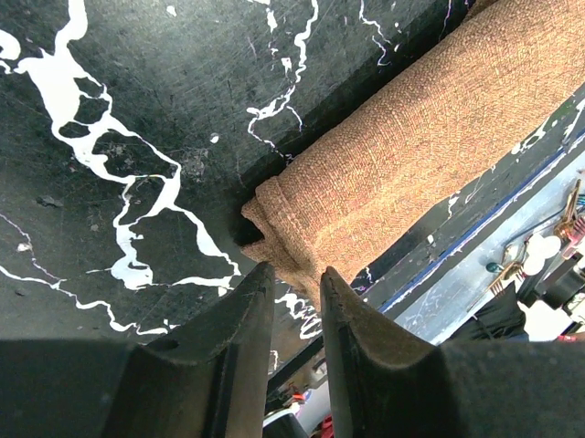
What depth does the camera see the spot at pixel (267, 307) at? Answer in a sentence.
The z-distance from the camera to the spot at pixel (267, 307) is 4.9 in.

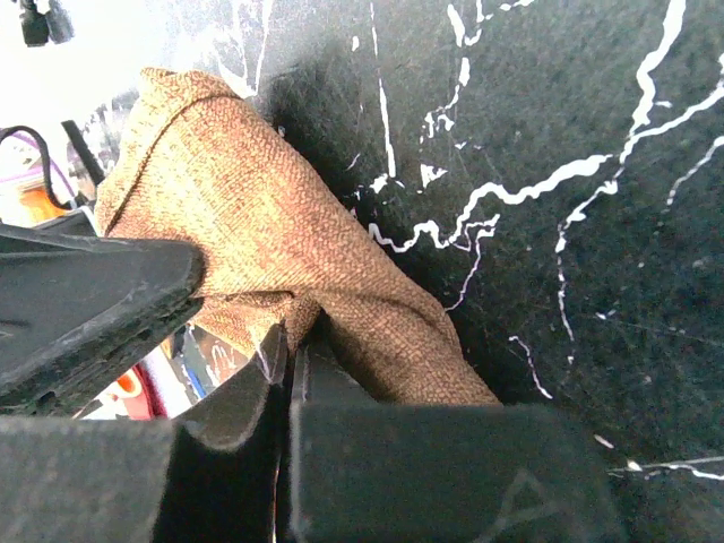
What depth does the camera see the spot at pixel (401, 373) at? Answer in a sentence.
The z-distance from the camera to the spot at pixel (401, 373) is 4.0 in.

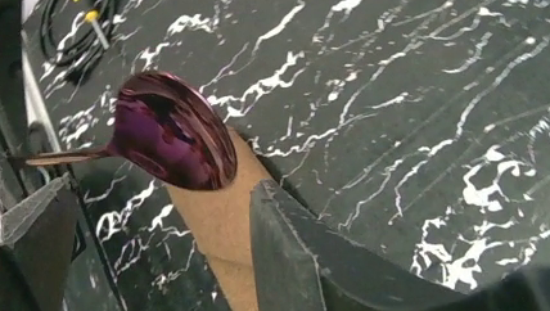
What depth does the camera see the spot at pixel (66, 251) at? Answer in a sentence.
The z-distance from the camera to the spot at pixel (66, 251) is 4.9 in.

